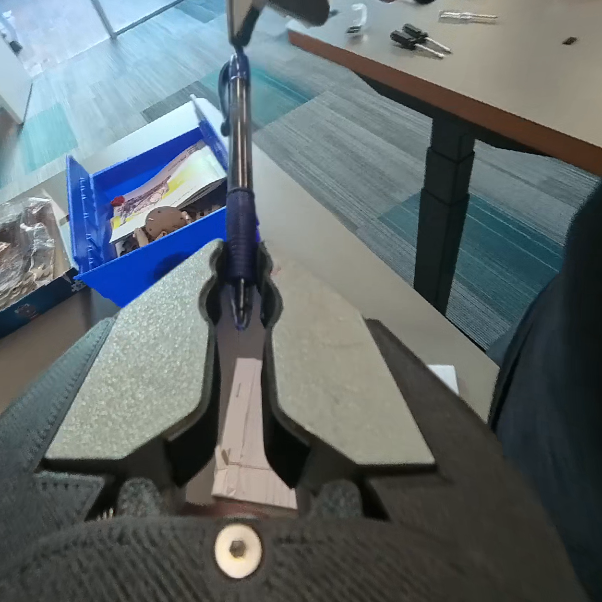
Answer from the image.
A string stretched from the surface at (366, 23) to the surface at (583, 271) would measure 692 mm.
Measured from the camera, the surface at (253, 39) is 2612 mm away.
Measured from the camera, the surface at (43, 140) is 2471 mm away.
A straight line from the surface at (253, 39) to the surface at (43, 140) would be 1668 mm long.
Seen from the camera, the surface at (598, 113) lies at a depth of 472 mm.
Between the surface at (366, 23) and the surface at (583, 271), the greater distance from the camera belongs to the surface at (366, 23).
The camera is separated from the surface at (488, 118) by 527 mm.
